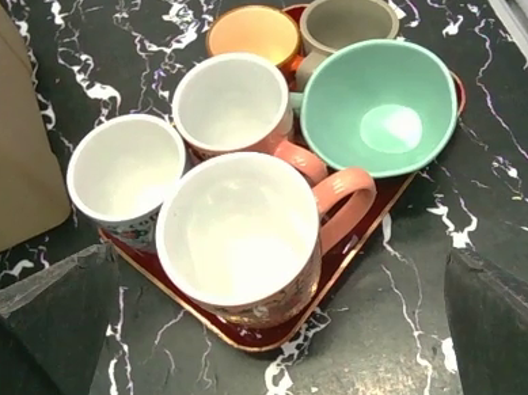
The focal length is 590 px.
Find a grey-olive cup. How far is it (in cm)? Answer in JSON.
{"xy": [348, 22], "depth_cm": 42.2}
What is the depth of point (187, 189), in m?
0.30
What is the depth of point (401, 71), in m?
0.38
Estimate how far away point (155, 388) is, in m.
0.36
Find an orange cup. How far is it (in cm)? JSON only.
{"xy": [253, 35], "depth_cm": 40.5}
